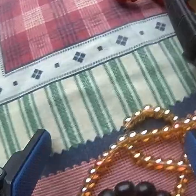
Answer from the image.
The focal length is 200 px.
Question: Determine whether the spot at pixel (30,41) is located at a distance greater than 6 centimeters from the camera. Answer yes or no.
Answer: Yes

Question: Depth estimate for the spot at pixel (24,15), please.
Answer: 15.2 centimeters

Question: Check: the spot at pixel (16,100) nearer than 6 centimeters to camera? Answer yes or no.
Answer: No

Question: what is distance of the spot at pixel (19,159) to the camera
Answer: 8.8 centimeters

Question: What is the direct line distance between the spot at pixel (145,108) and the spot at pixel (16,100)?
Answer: 9.1 centimeters

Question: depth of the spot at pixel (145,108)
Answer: 12.4 centimeters

